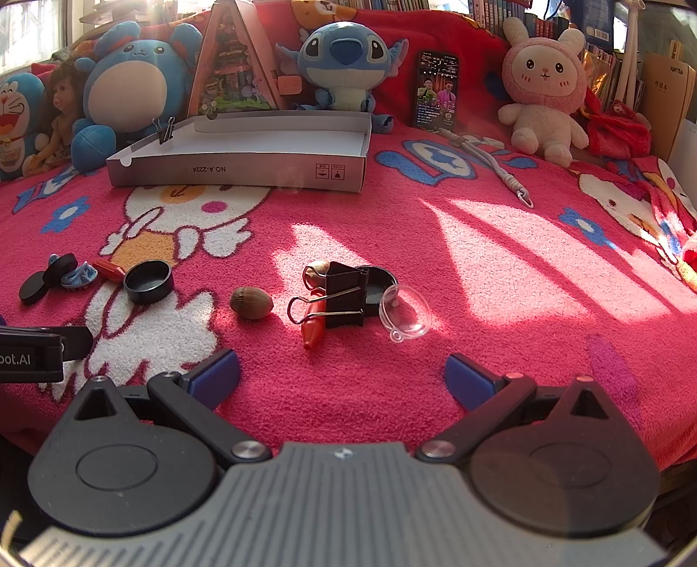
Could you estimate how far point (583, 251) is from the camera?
24.0 cm

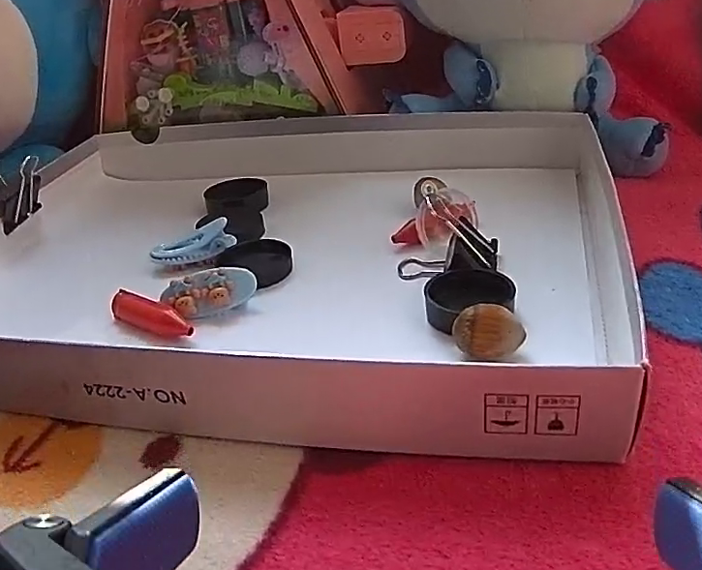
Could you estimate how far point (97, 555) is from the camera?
9.6 cm

